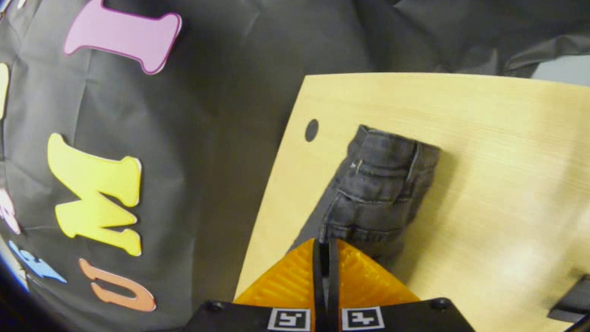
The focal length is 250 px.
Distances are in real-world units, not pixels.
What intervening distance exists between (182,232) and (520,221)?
72.3cm

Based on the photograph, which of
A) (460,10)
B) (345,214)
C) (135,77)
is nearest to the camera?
(345,214)

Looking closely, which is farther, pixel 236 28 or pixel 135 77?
pixel 236 28

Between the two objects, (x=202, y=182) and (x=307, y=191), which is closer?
(x=307, y=191)

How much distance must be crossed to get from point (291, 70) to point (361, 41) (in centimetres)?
23.3

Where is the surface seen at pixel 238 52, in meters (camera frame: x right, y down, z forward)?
(-0.151, -0.315, 0.533)

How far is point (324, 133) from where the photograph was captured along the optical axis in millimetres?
494

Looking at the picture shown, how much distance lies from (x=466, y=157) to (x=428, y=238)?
0.373ft

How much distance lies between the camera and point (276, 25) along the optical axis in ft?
1.747

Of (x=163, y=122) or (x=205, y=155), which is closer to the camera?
(x=163, y=122)

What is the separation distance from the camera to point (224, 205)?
0.661 meters

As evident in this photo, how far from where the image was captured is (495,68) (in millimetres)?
632

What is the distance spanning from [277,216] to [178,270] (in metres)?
0.413

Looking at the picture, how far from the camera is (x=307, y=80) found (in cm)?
63.2

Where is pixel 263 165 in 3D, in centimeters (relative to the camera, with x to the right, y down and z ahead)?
(-8.8, -0.1, 67.9)

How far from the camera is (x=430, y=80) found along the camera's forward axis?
0.274 metres

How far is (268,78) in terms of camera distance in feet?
1.956

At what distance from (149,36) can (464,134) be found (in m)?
0.635

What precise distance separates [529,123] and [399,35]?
673 mm

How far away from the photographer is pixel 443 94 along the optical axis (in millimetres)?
255

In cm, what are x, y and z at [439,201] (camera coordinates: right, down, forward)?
(16.1, 5.1, 23.8)

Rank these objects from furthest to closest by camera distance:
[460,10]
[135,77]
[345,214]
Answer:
[460,10]
[135,77]
[345,214]

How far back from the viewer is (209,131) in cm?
56.6
